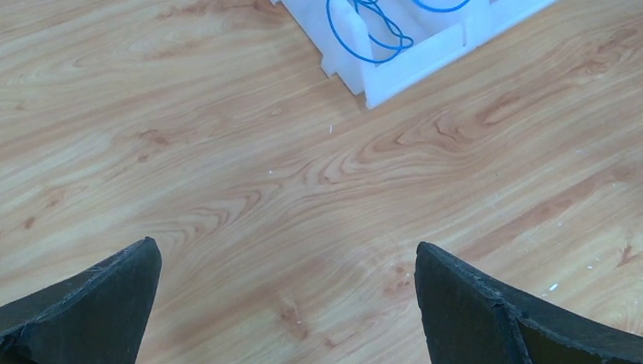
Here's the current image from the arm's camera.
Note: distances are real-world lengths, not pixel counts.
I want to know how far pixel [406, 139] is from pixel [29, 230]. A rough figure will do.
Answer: 0.31 m or so.
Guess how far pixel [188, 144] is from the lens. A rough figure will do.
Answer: Pixel [188, 144] sits about 0.36 m away.
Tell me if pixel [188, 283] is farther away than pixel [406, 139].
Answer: nope
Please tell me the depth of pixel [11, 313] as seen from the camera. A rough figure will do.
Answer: Roughly 0.08 m from the viewpoint.
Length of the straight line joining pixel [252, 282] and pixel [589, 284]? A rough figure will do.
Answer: Best guess: 0.27 m.
